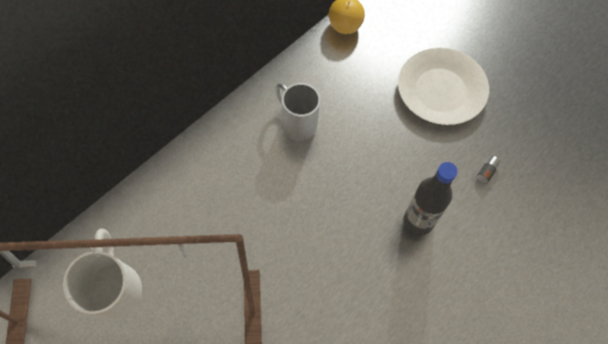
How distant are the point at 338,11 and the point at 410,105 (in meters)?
0.250

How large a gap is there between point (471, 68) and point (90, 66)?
789mm

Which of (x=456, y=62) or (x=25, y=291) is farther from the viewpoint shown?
(x=456, y=62)

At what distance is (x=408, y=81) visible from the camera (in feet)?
4.424

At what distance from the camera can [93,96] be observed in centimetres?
135.3

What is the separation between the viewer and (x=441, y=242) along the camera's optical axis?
121.7 cm

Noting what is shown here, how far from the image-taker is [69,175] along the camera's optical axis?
1496mm

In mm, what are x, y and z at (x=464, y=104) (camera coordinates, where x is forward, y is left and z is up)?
(1338, -330, 140)

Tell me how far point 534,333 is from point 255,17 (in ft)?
3.258

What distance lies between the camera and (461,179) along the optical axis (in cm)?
127.3

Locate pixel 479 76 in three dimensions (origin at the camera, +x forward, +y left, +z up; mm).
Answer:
(1351, -364, 197)

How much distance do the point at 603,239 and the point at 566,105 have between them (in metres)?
0.293

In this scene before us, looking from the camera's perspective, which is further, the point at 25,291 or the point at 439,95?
the point at 439,95

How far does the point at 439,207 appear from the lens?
3.587ft

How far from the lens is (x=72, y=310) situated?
1137 mm

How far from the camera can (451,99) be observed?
1344 millimetres

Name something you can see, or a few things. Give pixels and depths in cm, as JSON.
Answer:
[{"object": "mug", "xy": [299, 104], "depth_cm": 130.0}, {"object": "plate", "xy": [443, 86], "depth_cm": 135.7}, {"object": "battery", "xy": [488, 169], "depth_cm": 125.5}]
